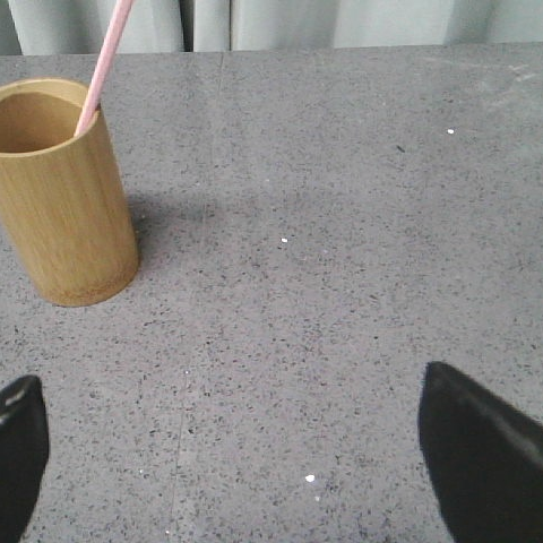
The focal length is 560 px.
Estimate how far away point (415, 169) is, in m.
0.471
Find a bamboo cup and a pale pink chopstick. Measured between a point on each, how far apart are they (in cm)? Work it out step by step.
Bamboo cup: pixel (53, 186), depth ≈ 30.5 cm
Pale pink chopstick: pixel (121, 22), depth ≈ 28.0 cm
Gap across the image ≈ 8.9 cm
Depth gap = 30.5 - 28.0 = 2.5 cm
Distance = √(gap across the image² + depth gap²) = √(8.9² + 2.5²) = 9.2 cm
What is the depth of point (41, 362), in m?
0.355
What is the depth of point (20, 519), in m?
0.099
